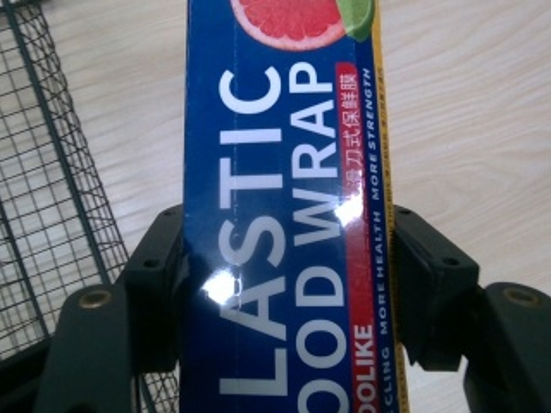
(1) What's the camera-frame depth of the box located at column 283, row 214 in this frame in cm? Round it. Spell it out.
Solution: eight centimetres
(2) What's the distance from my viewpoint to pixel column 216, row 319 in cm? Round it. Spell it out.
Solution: eight centimetres
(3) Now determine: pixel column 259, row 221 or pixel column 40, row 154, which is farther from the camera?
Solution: pixel column 40, row 154
